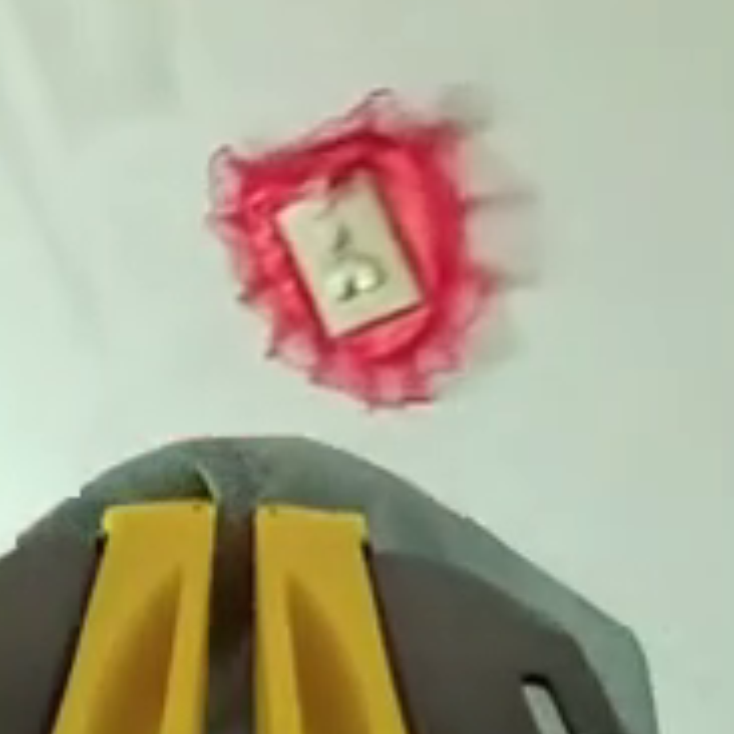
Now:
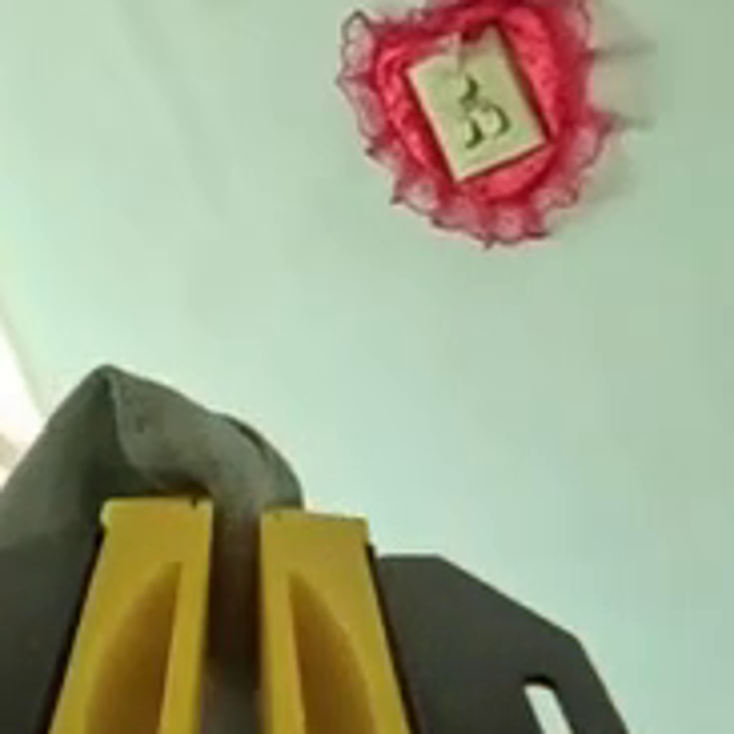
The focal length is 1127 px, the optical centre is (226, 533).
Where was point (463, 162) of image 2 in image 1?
[338, 317]
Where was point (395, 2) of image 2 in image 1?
[261, 139]
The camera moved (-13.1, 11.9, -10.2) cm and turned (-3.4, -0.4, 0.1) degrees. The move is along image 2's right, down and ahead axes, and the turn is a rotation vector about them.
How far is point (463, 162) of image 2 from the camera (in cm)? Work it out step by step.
Match in image 1: (338, 317)
Lens distortion: too large to triangulate
Estimated depth ≈ 107.1 cm
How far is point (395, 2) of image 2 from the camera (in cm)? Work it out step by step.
Match in image 1: (261, 139)
Lens distortion: too large to triangulate
Estimated depth ≈ 103.3 cm
